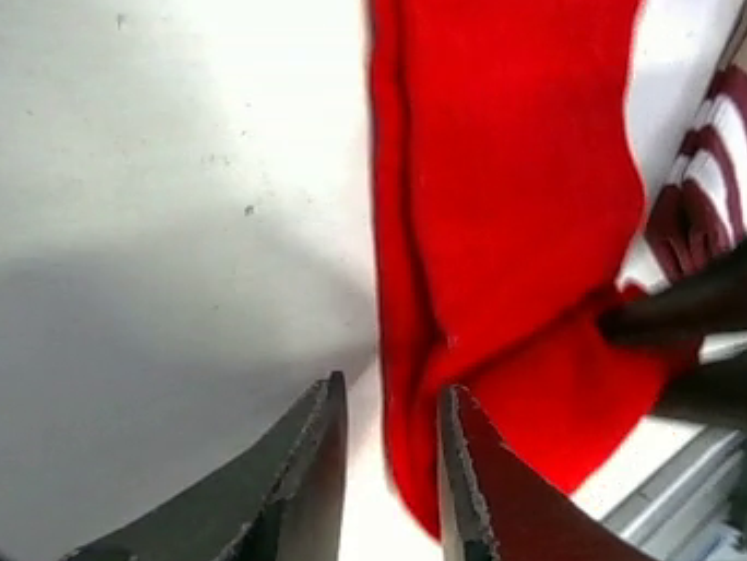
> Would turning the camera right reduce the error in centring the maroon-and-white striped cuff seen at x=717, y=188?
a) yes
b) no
a
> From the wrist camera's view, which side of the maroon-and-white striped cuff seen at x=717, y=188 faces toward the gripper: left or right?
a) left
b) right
a
